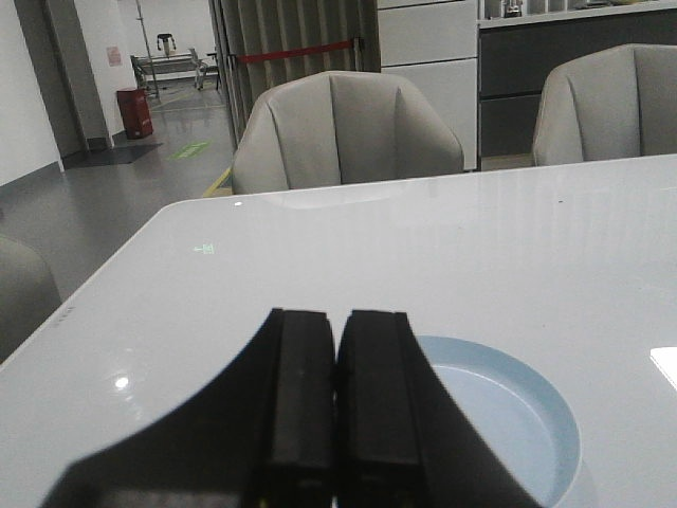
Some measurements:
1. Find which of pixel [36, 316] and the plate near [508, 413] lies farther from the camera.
Pixel [36, 316]
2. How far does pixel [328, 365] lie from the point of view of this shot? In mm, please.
About 96 mm
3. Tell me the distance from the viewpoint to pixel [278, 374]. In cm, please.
About 9.1 cm
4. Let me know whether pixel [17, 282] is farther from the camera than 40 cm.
Yes
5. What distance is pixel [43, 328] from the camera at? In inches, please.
About 21.4 in
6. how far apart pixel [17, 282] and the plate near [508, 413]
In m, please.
About 0.649 m
